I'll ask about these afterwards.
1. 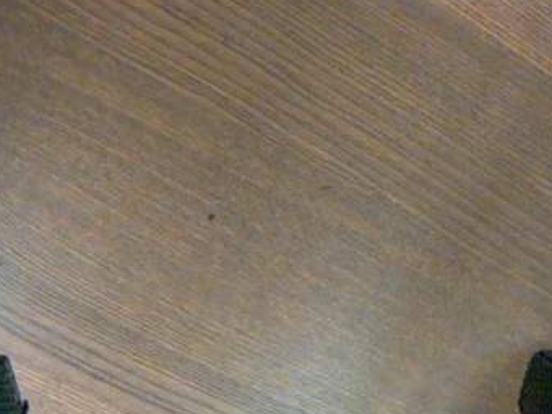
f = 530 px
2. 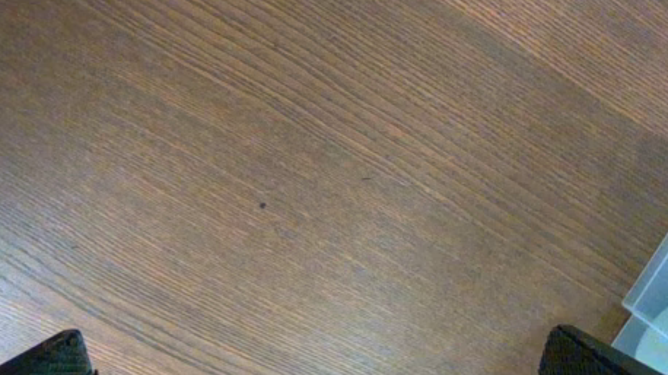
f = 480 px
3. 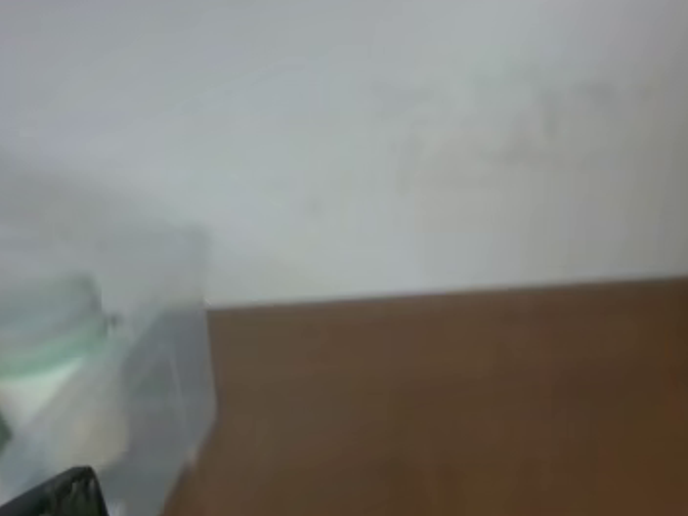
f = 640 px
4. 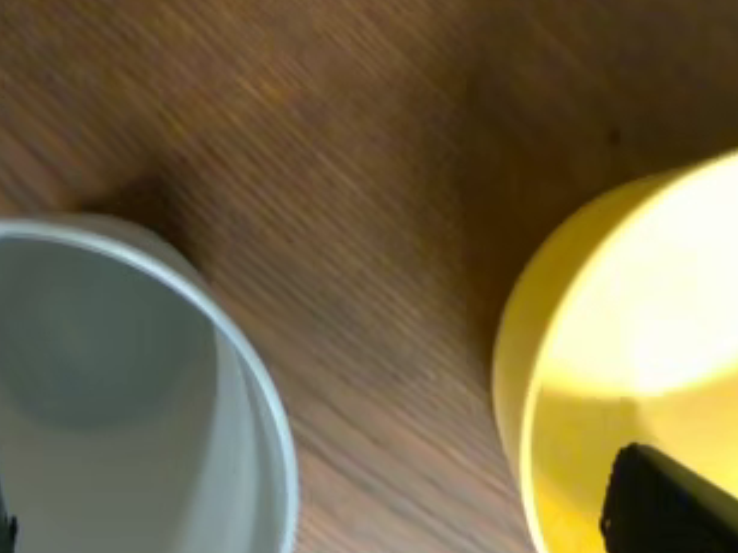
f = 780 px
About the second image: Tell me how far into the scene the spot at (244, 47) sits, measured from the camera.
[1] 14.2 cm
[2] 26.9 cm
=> 2
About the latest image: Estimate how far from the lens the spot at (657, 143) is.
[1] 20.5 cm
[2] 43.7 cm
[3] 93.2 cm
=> 1
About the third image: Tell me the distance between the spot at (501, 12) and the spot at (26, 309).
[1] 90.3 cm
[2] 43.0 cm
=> 2
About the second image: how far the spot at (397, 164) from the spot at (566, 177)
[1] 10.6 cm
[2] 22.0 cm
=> 1
